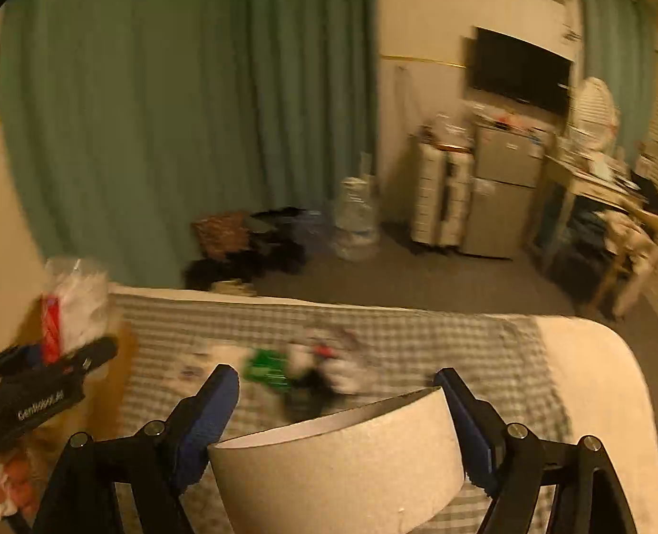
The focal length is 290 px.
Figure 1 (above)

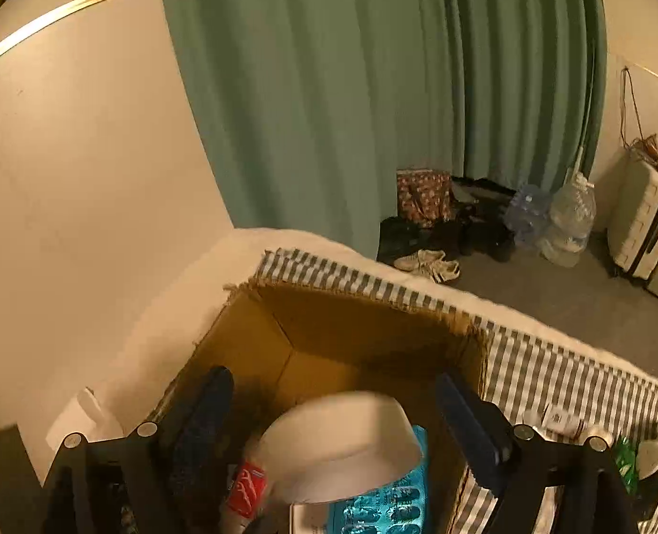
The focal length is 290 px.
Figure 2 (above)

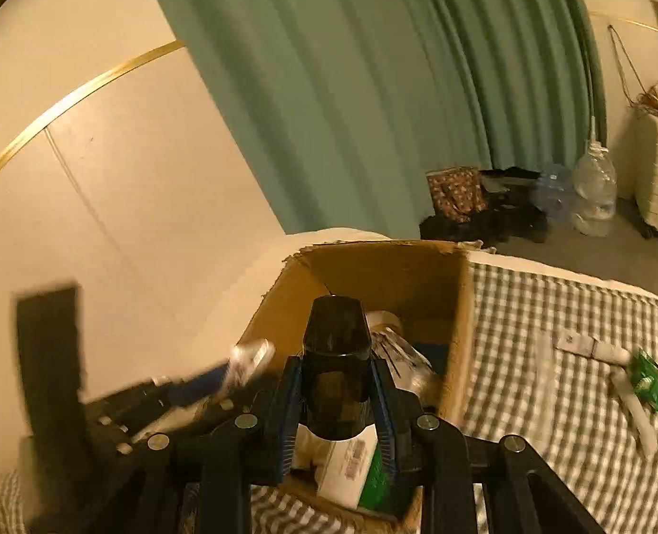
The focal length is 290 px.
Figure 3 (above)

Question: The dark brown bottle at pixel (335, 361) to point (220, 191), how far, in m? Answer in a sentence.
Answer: The distance from the dark brown bottle at pixel (335, 361) to point (220, 191) is 0.54 m.

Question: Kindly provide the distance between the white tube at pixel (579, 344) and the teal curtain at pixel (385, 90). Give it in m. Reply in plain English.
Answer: Straight-line distance, the white tube at pixel (579, 344) to the teal curtain at pixel (385, 90): 1.03 m.

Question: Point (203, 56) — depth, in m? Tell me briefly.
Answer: The distance from the camera to point (203, 56) is 0.54 m.

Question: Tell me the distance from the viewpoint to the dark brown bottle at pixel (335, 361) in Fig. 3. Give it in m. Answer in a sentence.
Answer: The scene depth at the dark brown bottle at pixel (335, 361) in Fig. 3 is 0.10 m.

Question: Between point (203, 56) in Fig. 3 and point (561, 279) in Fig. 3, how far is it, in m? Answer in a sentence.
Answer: The direct distance between point (561, 279) in Fig. 3 and point (203, 56) in Fig. 3 works out to 0.86 m.

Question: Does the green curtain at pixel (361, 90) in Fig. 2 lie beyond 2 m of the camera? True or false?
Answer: False

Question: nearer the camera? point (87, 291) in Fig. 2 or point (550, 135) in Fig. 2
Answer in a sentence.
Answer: Out of point (87, 291) in Fig. 2 and point (550, 135) in Fig. 2, closest to the camera is point (87, 291) in Fig. 2.

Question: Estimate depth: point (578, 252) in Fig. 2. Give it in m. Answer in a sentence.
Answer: Point (578, 252) in Fig. 2 appears at a camera distance of 1.00 m.

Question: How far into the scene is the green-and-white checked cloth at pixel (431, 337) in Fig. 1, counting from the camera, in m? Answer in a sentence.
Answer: The scene depth at the green-and-white checked cloth at pixel (431, 337) in Fig. 1 is 0.42 m.

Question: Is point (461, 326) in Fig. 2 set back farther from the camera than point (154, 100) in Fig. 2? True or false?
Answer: False

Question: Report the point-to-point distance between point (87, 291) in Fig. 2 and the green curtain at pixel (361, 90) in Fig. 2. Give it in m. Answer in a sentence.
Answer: The straight-line distance between point (87, 291) in Fig. 2 and the green curtain at pixel (361, 90) in Fig. 2 is 0.85 m.

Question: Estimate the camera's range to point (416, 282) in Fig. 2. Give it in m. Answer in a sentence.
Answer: The camera sees point (416, 282) in Fig. 2 at a depth of 0.39 m.

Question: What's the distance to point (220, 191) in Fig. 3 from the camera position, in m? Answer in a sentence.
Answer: The range from the camera to point (220, 191) in Fig. 3 is 0.56 m.

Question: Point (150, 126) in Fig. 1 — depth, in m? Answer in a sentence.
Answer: From the lens, point (150, 126) in Fig. 1 is about 0.96 m away.

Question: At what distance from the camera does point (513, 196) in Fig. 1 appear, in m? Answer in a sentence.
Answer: Point (513, 196) in Fig. 1 has a depth from the camera of 1.32 m.

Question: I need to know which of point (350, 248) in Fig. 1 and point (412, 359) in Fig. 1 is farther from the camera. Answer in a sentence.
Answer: Of point (350, 248) in Fig. 1 and point (412, 359) in Fig. 1, the more remote from the camera is point (350, 248) in Fig. 1.

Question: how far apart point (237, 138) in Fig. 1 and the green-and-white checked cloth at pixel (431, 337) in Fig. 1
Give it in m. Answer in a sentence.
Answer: The distance of point (237, 138) in Fig. 1 from the green-and-white checked cloth at pixel (431, 337) in Fig. 1 is about 1.78 m.

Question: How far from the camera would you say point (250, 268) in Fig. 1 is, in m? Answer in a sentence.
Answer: The distance from the camera to point (250, 268) in Fig. 1 is 1.50 m.

